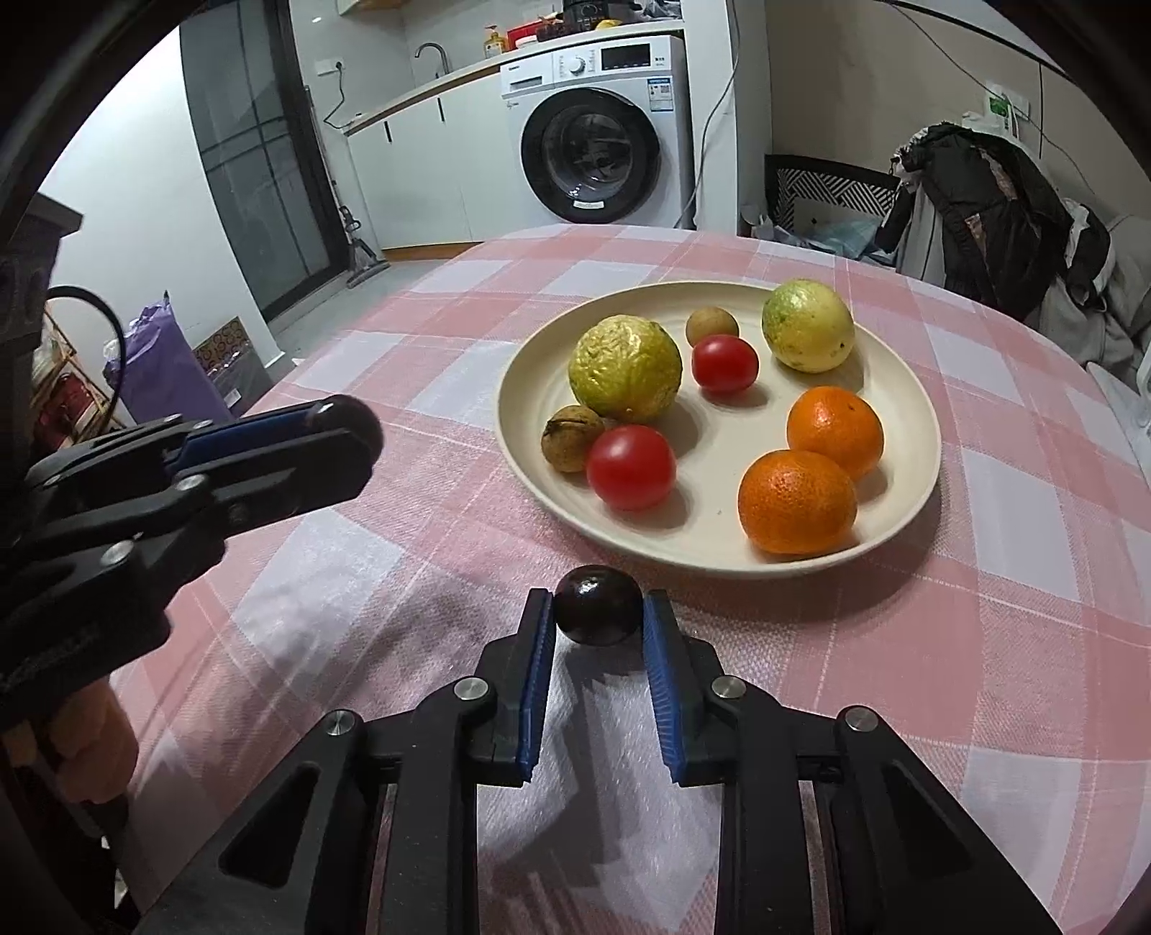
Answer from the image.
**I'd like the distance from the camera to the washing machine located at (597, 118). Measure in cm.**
110.1cm

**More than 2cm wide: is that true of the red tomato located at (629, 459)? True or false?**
true

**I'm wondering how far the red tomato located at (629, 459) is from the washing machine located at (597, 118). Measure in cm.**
160.7cm

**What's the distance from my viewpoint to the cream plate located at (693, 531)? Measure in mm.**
150mm

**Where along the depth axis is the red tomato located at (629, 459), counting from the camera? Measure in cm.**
14.3cm

